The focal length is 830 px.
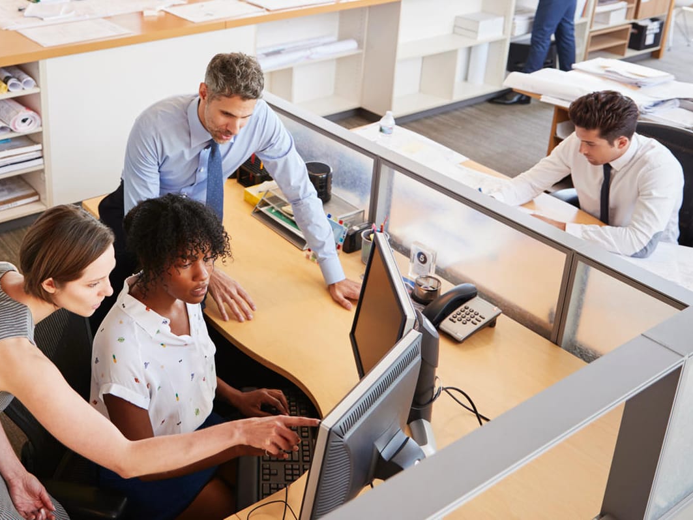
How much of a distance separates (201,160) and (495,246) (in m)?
0.90

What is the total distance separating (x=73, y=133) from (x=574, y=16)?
12.0ft

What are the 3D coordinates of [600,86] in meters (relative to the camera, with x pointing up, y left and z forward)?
(0.86, -1.26, 4.21)

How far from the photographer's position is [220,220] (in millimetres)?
2198

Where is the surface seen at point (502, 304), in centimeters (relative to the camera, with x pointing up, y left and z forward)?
(-13, -45, 244)

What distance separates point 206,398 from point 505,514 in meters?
0.78

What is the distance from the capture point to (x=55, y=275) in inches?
62.6

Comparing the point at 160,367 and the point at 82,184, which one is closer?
the point at 160,367

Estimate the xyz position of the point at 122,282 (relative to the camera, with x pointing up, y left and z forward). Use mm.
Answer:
(-71, 697, 2568)

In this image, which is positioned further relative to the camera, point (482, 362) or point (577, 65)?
point (577, 65)

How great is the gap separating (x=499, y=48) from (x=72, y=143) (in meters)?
3.23

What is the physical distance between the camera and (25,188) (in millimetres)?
4009

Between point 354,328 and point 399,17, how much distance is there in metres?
3.43

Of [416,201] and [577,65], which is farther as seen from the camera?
[577,65]

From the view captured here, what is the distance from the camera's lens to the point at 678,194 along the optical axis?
3.03m

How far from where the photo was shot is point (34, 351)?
1.55 m

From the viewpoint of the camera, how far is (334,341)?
229 centimetres

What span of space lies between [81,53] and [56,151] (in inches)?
18.7

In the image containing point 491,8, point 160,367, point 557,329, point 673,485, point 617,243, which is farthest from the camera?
point 491,8

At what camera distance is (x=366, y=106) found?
553 centimetres

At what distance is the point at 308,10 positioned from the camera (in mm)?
4593

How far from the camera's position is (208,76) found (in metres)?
2.27

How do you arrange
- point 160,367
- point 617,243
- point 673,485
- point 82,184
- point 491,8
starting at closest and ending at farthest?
point 673,485, point 160,367, point 617,243, point 82,184, point 491,8
